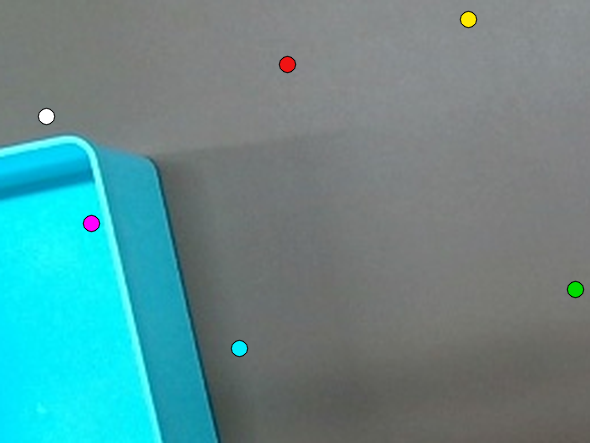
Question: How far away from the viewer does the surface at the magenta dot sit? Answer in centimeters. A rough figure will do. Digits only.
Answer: 58

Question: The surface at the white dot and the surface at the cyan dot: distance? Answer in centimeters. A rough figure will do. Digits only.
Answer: 19

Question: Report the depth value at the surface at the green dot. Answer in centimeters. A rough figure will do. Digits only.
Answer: 52

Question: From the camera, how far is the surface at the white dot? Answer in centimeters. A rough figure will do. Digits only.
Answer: 59

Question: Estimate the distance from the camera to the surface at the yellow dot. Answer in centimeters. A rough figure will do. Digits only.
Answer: 52

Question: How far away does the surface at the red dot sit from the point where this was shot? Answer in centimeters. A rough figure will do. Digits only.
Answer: 55

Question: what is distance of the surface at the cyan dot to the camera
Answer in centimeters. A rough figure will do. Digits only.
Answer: 57

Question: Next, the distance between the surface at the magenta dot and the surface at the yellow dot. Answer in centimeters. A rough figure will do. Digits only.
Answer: 27

